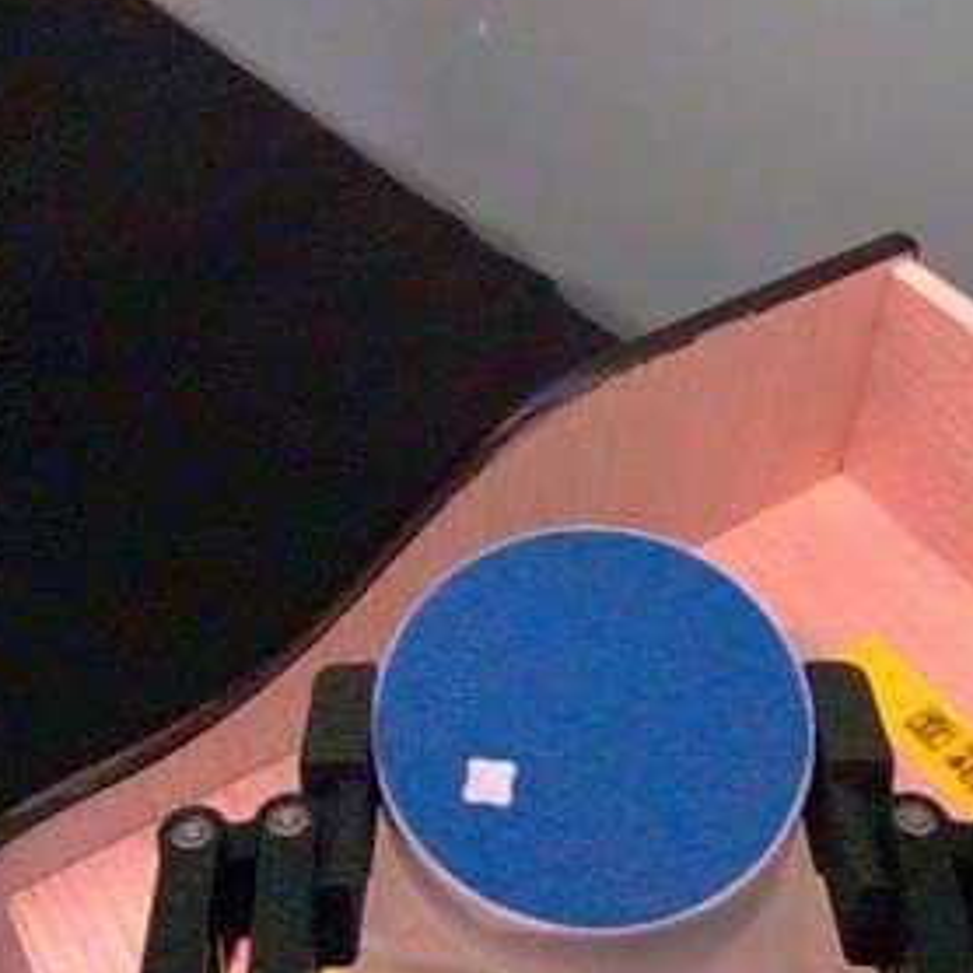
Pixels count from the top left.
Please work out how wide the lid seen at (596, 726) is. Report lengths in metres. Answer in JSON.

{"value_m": 0.046}

